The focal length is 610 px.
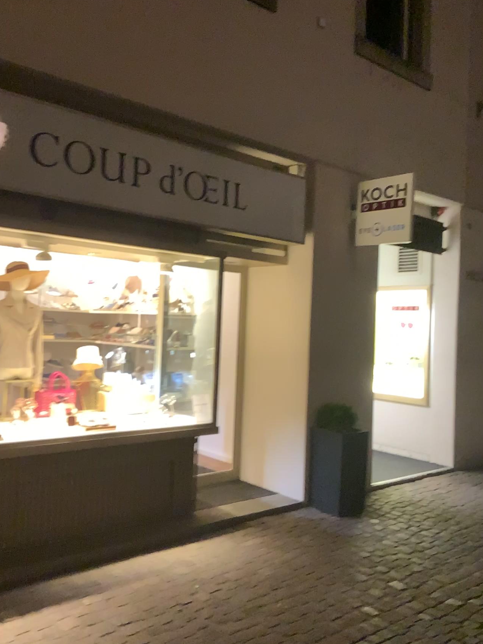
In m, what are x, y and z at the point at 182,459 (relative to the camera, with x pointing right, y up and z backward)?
(-0.46, -1.09, -4.81)

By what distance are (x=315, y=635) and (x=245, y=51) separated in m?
4.11

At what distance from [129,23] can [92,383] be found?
2696mm

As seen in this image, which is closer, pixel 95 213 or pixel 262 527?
pixel 95 213

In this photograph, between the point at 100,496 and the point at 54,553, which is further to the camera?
the point at 100,496

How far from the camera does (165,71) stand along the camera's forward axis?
4319 millimetres

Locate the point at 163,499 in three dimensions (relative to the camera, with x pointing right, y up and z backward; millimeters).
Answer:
(-622, -1405, -4829)

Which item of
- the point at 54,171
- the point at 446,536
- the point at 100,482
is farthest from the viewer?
the point at 446,536

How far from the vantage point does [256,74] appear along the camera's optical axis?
4826 millimetres

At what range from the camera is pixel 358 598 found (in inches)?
145

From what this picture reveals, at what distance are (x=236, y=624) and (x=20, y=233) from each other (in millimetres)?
2620

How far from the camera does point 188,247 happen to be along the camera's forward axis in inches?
186

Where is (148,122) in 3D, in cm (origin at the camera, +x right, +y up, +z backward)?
(-67, 143, -432)

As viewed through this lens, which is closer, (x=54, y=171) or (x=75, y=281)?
(x=54, y=171)

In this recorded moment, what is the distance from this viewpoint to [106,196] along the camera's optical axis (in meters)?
4.12

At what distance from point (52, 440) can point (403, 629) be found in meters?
2.36

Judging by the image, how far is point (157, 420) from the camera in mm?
4590

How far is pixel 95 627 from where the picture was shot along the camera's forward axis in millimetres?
3224

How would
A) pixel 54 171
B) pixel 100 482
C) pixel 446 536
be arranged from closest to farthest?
pixel 54 171, pixel 100 482, pixel 446 536

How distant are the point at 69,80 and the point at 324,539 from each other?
145 inches

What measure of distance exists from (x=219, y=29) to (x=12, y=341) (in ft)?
9.30

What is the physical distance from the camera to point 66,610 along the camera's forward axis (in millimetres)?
3380

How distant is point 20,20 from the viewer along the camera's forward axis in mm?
3607
